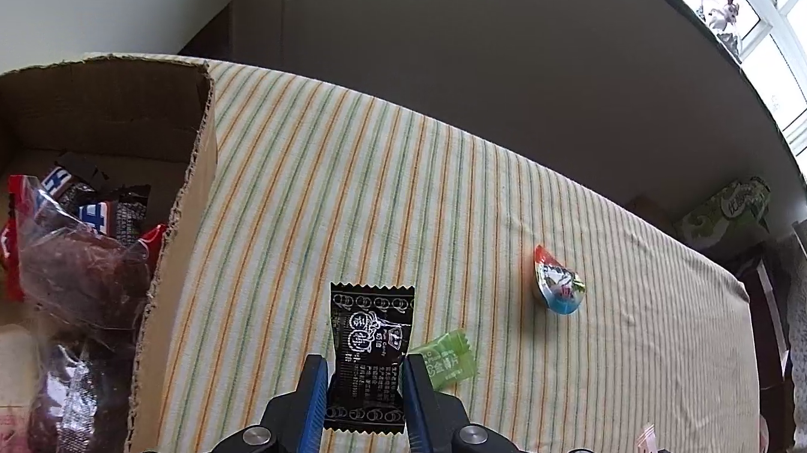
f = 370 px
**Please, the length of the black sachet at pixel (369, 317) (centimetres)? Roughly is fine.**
5 cm

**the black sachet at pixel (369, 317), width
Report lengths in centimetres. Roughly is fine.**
2 cm

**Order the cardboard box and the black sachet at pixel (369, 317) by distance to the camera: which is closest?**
the black sachet

